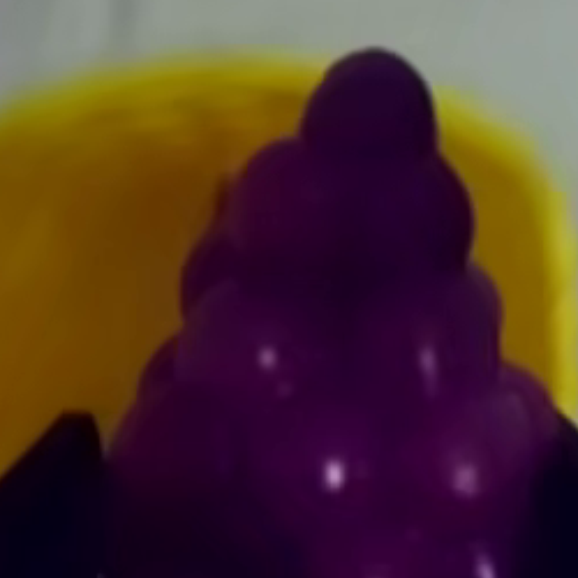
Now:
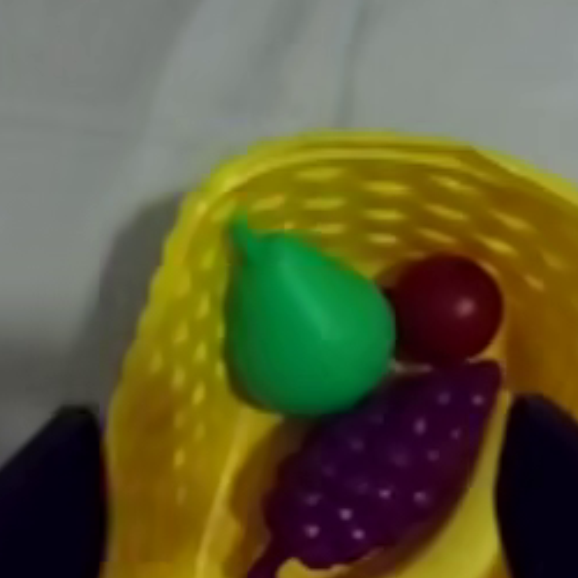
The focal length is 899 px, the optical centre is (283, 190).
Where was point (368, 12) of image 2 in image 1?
out of view
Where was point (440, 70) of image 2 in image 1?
out of view
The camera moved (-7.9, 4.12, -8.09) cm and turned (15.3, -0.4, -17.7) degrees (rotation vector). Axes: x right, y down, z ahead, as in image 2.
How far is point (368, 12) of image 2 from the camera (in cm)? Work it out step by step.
In image 1: out of view, so can't triangulate
Depth ≈ 46.1 cm
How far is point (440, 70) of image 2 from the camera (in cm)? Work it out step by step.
In image 1: out of view, so can't triangulate
Depth ≈ 44.9 cm
